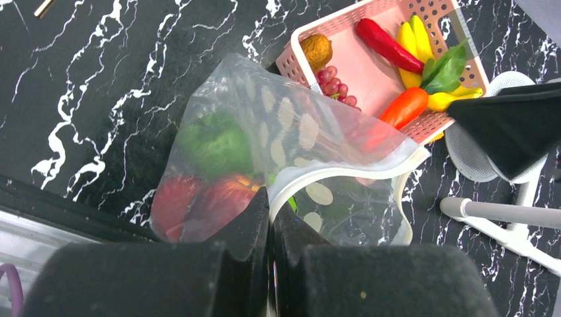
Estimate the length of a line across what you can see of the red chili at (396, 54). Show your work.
Actual size ~ 12.3 cm
Endpoints: (358, 22), (418, 73)
Apparent size = sqrt((418 - 358)**2 + (73 - 22)**2) = 79 px
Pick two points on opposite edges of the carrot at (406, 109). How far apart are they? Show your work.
Actual size ~ 4.1 cm
Endpoints: (396, 98), (414, 118)
Apparent size = sqrt((414 - 396)**2 + (118 - 98)**2) = 27 px
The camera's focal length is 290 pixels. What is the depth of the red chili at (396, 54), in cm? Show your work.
Depth = focal length * actual size / apparent size = 290 * 12.3 / 79 = 45.2 cm
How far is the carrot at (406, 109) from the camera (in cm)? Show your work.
Depth = focal length * actual size / apparent size = 290 * 4.1 / 27 = 44.0 cm
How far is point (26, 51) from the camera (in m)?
0.304
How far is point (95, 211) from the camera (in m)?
0.324
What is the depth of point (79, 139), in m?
0.320
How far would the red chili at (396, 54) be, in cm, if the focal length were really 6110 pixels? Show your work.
Depth = focal length * actual size / apparent size = 6110 * 12.3 / 79 = 951.3 cm
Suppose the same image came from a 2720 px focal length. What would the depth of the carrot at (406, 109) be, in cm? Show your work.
Depth = focal length * actual size / apparent size = 2720 * 4.1 / 27 = 413.0 cm
